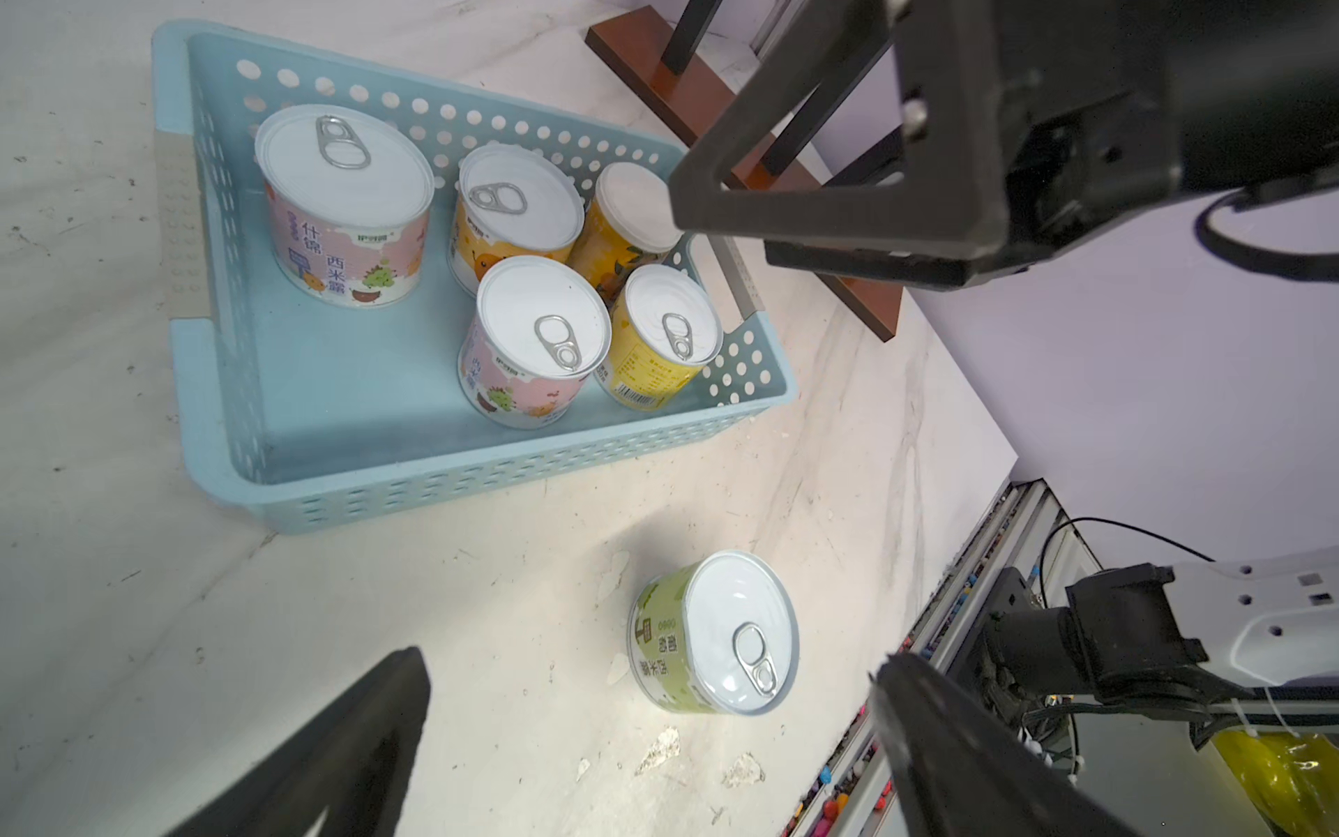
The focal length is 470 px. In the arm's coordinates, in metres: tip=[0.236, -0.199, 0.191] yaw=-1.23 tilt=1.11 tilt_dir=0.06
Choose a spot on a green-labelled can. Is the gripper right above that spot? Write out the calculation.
Green-labelled can: at (715, 635)
Where the gripper would land: (480, 710)
Gap right in the picture ≈ 0.097 m
Gap up in the picture ≈ 0.030 m
Picture right, in the arm's axes = (cos(yaw), sin(yaw)) = (cos(-1.23), sin(-1.23)) = (0.334, -0.942)
Picture up, in the arm's axes = (-sin(yaw), cos(yaw)) = (0.942, 0.334)
Move = gap right * picture right + gap up * picture up = 0.097 * (0.334, -0.942) + 0.030 * (0.942, 0.334) = (0.061, -0.081) m
New position = tip + move = (0.236, -0.199) + (0.061, -0.081) = (0.297, -0.280) m
Distance to move = sqrt(0.061^2 + (-0.081)^2) = 0.101 m
Lined up (within 0.02 m)? 0.101 >= 0.02, so no
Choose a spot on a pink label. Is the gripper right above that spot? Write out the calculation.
Pink label: at (346, 260)
Where the gripper would land: (480, 710)
Gap right in the picture ≈ -0.111 m
Gap up in the picture ≈ 0.181 m
Picture right, in the arm's axes = (cos(yaw), sin(yaw)) = (cos(-1.23), sin(-1.23)) = (0.334, -0.942)
Picture up, in the arm's axes = (-sin(yaw), cos(yaw)) = (0.942, 0.334)
Move = gap right * picture right + gap up * picture up = -0.111 * (0.334, -0.942) + 0.181 * (0.942, 0.334) = (0.133, 0.165) m
New position = tip + move = (0.236, -0.199) + (0.133, 0.165) = (0.369, -0.034) m
Distance to move = sqrt(0.133^2 + 0.165^2) = 0.212 m
Lined up (within 0.02 m)? 0.212 >= 0.02, so no
